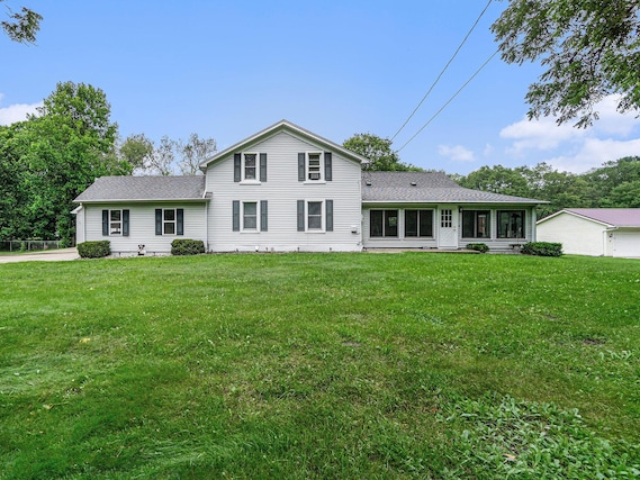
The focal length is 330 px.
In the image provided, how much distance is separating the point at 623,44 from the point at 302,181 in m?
12.5

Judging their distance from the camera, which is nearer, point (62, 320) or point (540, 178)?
point (62, 320)

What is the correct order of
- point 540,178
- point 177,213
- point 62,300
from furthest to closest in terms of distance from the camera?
point 540,178 > point 177,213 > point 62,300

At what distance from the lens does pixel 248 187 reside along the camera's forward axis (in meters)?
16.4

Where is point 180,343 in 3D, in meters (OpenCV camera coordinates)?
(-1.77, 1.31, 4.15)

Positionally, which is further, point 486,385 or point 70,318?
point 70,318

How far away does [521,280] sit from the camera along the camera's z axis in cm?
787

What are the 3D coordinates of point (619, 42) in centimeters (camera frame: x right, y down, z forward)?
(457, -303, 530)

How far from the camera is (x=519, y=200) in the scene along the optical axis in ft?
57.8

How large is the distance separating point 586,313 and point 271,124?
46.6 feet

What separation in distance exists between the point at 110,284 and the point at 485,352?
314 inches

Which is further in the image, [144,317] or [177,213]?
[177,213]

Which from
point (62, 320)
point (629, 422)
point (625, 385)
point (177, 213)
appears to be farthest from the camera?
point (177, 213)

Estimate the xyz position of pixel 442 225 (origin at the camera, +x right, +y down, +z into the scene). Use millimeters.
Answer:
(6513, -779, 18074)

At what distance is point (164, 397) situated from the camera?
9.65 ft

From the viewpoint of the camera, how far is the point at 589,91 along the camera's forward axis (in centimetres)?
635

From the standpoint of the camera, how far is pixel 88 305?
232 inches

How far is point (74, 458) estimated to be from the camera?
7.14 ft

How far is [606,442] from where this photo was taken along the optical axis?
2.42 metres

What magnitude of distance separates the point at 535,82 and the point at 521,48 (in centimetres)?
74

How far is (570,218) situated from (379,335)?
99.7ft

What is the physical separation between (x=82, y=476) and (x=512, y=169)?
57.2 meters

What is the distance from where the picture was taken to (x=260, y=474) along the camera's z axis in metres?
2.07
